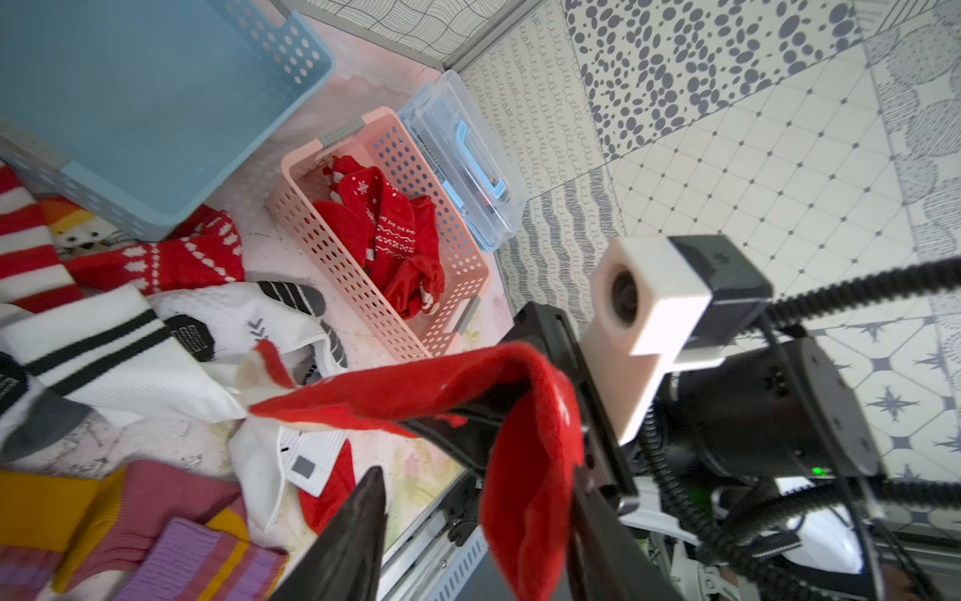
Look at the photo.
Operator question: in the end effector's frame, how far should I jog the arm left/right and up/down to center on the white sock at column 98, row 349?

Left by 265 millimeters and down by 53 millimeters

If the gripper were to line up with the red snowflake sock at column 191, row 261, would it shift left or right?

Left

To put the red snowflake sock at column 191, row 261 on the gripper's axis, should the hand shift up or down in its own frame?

Down

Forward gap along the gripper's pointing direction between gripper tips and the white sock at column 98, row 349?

133 millimeters

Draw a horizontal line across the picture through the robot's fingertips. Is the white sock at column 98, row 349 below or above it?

Above

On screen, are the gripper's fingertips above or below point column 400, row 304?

Below

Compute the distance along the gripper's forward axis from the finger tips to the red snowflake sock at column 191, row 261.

235 millimeters

